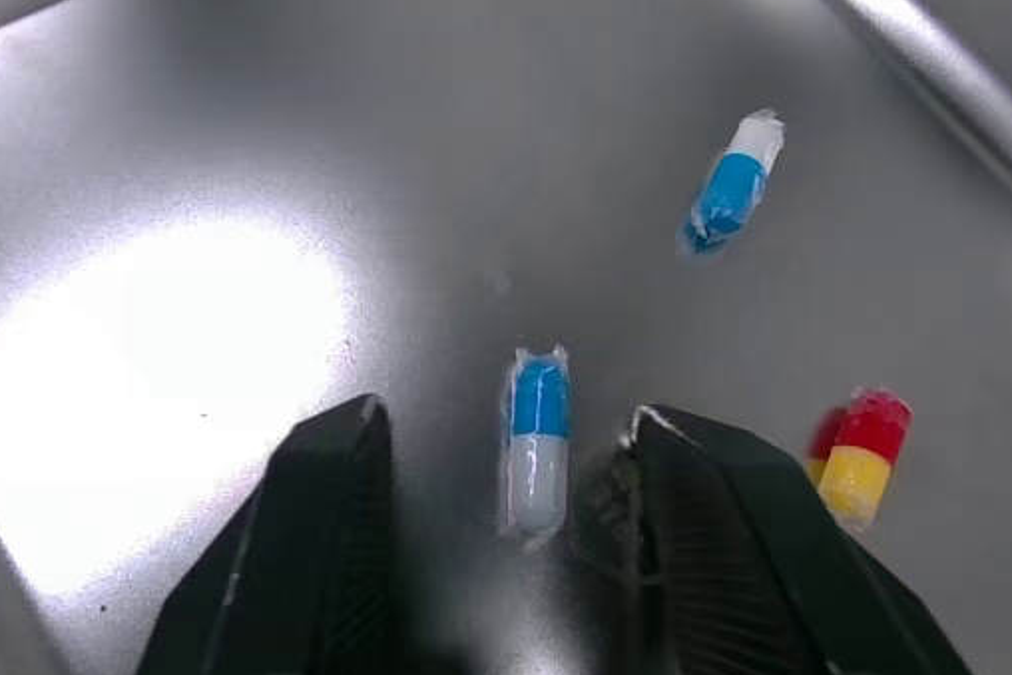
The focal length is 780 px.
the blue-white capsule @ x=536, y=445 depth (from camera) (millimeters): 106
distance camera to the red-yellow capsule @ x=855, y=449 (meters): 0.11
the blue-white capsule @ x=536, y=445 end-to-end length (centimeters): 3
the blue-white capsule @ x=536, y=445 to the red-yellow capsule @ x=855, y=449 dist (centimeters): 5
